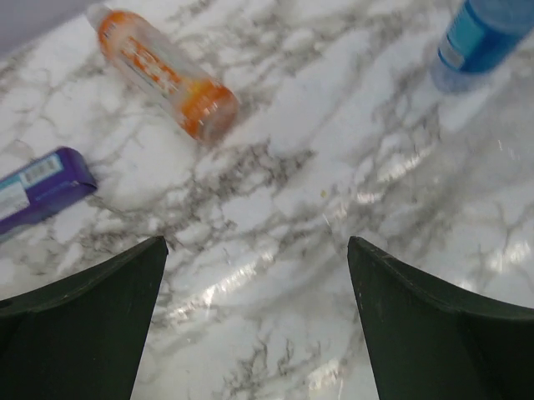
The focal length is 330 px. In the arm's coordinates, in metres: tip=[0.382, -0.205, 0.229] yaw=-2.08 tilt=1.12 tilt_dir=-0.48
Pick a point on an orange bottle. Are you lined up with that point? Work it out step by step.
Orange bottle: at (163, 75)
Going straight down, the gripper lands at: (276, 267)
Offset right in the picture: about -0.112 m
Offset up in the picture: about 0.193 m
Picture right, in the arm's axes = (cos(yaw), sin(yaw)) = (cos(-2.08), sin(-2.08)) = (-0.487, -0.873)
Picture up, in the arm's axes = (-sin(yaw), cos(yaw)) = (0.873, -0.487)
Move = offset right * picture right + offset up * picture up = -0.112 * (-0.487, -0.873) + 0.193 * (0.873, -0.487) = (0.223, 0.004) m
Goal = tip + move = (0.382, -0.205) + (0.223, 0.004) = (0.605, -0.201) m
Length of the move = sqrt(0.223^2 + 0.004^2) = 0.223 m
Lined up (within 0.02 m)? 0.223 >= 0.02, so no
